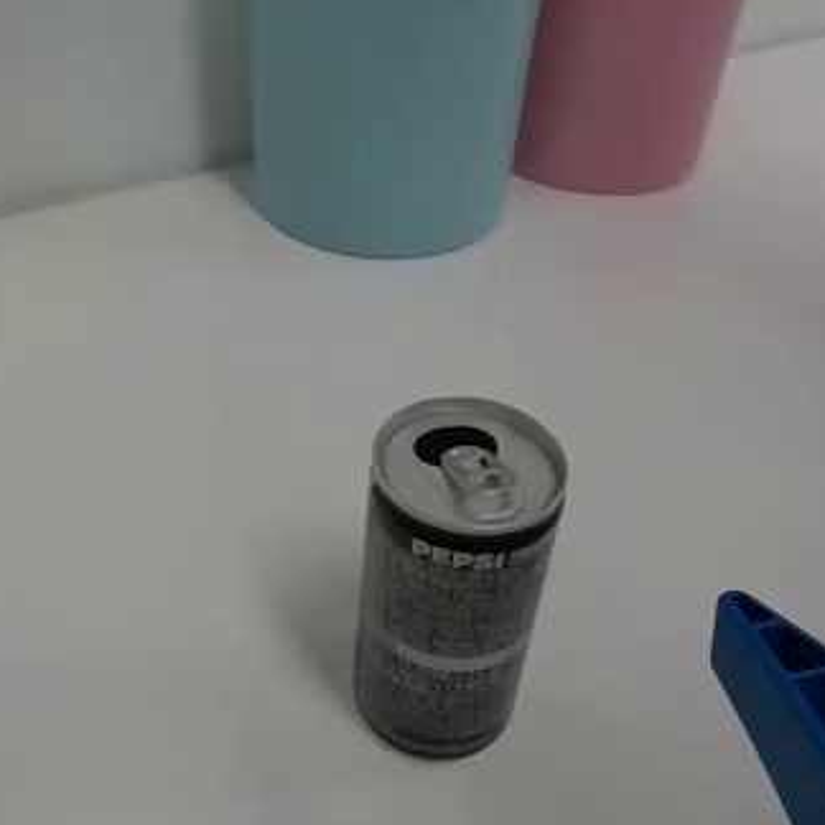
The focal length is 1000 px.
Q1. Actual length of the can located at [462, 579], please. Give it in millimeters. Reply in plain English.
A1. End to end, the can located at [462, 579] spans about 111 millimeters.

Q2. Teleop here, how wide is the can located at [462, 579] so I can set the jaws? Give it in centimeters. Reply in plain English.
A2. The can located at [462, 579] measures 5 centimeters across.

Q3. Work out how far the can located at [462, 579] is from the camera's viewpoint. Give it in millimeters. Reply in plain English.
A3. Relative to the camera, the can located at [462, 579] sits at a depth of 257 millimeters.

